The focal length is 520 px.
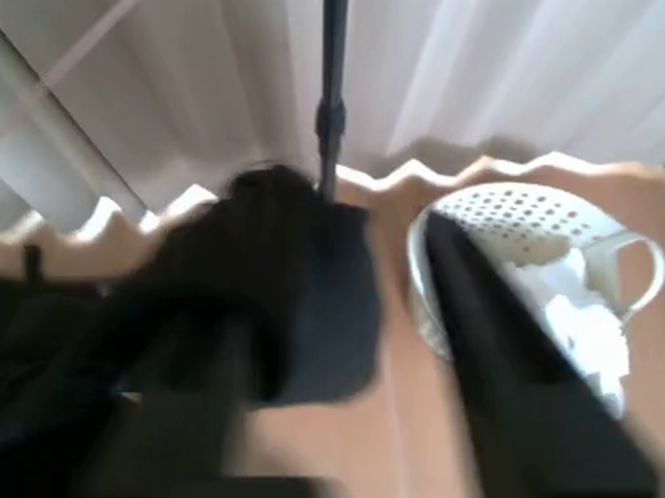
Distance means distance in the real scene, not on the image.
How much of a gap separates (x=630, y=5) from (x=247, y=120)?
2.300 feet

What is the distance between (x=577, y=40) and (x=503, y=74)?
0.128 meters

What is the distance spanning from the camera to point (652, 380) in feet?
4.257

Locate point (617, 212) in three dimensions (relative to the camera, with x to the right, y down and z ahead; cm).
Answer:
(76.7, -9.9, 144.0)

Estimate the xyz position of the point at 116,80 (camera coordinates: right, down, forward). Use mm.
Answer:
(-368, -286, 865)

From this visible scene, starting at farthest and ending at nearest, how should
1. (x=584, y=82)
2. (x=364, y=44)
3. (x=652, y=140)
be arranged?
(x=652, y=140) > (x=584, y=82) > (x=364, y=44)

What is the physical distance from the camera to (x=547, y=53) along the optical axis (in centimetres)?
92.8

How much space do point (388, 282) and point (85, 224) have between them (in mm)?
818

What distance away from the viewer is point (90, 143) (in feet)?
3.194

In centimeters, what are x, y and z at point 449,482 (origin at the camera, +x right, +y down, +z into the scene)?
(26.6, 53.5, 120.2)

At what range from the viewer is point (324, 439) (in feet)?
4.006

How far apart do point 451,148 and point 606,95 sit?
1.088 ft

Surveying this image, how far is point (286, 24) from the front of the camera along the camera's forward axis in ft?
2.516

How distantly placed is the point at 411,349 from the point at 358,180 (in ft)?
1.490

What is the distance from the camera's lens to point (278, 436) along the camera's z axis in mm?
1218

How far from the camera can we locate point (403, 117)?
3.535ft

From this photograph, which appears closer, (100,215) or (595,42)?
(595,42)

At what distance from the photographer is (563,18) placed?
843mm

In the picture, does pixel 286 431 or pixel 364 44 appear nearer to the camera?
pixel 364 44

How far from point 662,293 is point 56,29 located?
1470 mm

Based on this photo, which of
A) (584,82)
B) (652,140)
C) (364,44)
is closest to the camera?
(364,44)

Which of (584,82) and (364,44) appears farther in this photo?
(584,82)

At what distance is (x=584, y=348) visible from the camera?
947 mm
